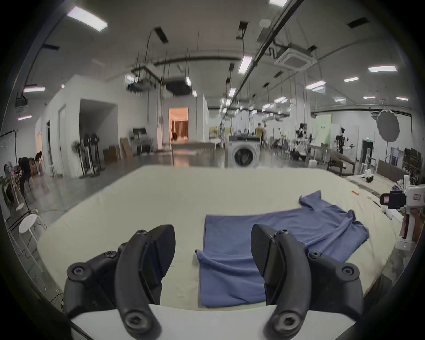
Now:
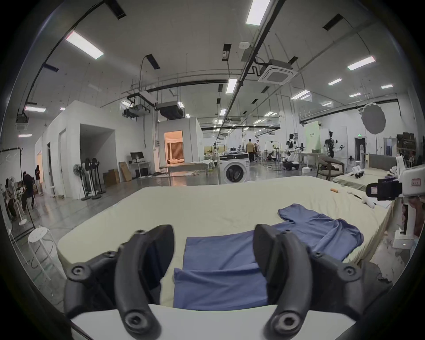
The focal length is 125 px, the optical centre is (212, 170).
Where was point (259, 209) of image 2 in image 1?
[288, 206]
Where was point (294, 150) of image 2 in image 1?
[302, 141]
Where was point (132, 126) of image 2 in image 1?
[136, 101]
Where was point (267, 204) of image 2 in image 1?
[294, 200]
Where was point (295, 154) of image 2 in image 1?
[303, 145]
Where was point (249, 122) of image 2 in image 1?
[258, 106]
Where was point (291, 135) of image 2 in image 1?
[301, 124]
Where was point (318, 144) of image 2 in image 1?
[328, 138]
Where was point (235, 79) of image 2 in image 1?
[249, 58]
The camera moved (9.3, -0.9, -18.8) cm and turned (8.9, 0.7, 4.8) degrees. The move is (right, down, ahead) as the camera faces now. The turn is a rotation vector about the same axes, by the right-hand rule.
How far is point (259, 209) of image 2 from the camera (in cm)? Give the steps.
In image 1: (288, 206)
Lens distortion: too large to triangulate
Depth ≈ 66.3 cm
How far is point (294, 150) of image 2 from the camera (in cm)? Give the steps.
In image 1: (302, 141)
Lens distortion: too large to triangulate
Depth ≈ 456.4 cm
